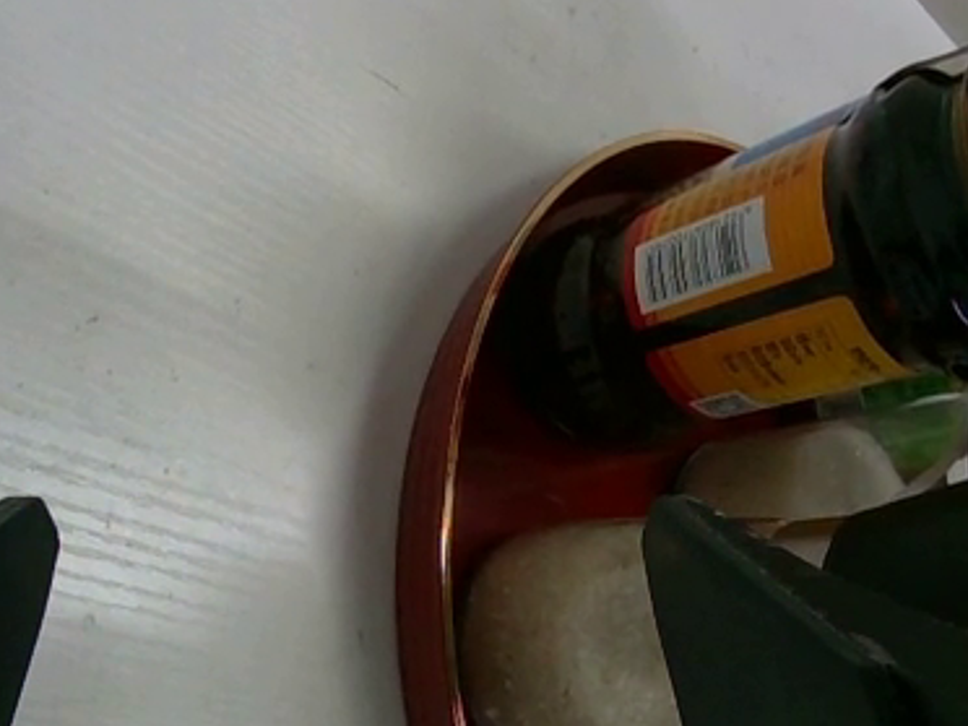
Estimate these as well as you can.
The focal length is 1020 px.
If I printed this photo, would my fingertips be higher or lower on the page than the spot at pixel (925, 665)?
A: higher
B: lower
A
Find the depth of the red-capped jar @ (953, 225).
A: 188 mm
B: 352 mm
A
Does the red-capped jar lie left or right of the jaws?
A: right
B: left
A
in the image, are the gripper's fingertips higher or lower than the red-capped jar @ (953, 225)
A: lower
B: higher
A
